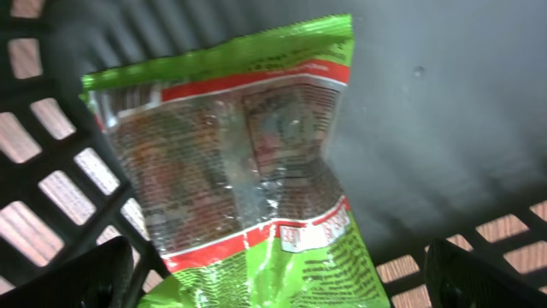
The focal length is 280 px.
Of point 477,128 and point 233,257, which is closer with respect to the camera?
point 233,257

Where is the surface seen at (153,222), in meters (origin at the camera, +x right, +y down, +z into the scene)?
(-0.056, 0.031, 0.127)

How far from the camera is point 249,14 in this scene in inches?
5.62

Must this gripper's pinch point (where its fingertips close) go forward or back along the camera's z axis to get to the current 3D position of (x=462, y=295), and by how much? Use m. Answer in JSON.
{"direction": "back", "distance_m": 0.024}

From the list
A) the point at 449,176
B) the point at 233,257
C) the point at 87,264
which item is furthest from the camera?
the point at 449,176

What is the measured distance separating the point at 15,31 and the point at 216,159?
0.394 feet

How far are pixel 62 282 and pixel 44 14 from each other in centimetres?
14.2

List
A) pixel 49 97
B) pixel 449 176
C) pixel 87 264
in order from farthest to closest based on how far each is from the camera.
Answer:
pixel 449 176, pixel 49 97, pixel 87 264

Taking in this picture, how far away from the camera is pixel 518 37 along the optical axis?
5.99 inches

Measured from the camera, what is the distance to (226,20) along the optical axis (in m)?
0.144

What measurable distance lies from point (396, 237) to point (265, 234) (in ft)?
0.387

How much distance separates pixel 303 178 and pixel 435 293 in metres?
0.066

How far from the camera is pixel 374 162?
17.9cm

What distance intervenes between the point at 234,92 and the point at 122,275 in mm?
84

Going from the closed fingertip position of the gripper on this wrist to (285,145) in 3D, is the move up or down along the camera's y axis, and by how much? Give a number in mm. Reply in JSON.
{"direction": "up", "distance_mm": 38}

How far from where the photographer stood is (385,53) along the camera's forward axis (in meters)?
0.153

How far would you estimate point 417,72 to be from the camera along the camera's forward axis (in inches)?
6.21

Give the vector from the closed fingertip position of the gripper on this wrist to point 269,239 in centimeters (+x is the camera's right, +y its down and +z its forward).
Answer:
(-0.1, 0.6, 3.6)

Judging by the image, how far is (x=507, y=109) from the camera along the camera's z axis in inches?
6.62

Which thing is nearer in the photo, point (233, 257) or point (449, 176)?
point (233, 257)

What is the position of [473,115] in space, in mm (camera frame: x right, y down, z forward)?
(122, -24, 169)

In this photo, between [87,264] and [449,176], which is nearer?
[87,264]

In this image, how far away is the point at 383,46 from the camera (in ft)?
0.498

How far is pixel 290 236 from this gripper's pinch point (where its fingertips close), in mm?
36

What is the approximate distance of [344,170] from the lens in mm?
181

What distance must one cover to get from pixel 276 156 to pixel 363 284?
0.080 meters

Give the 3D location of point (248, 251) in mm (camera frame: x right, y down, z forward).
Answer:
(-12, 46, 131)
